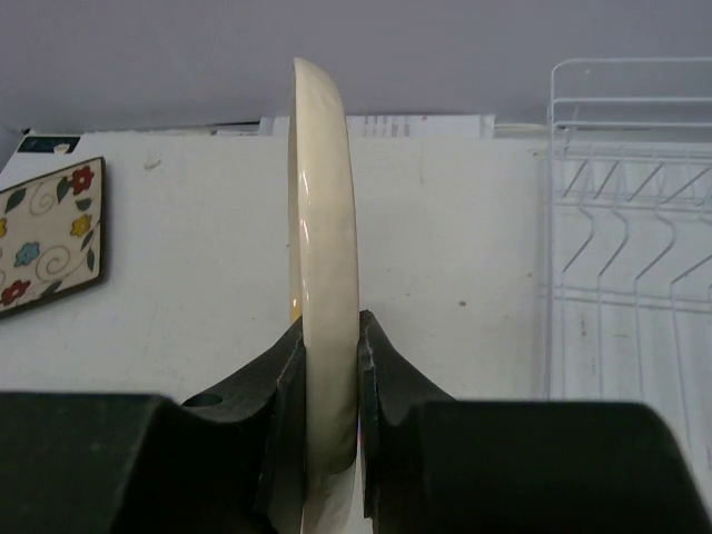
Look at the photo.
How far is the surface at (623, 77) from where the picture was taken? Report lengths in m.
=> 0.468 m.
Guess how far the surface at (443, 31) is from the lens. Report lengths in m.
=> 0.463 m.
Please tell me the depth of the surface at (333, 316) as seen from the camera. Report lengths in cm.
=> 10.6 cm.
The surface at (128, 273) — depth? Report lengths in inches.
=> 21.0 in.
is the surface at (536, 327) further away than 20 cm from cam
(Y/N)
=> Y.
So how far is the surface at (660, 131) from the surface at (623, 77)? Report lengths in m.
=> 0.077 m.
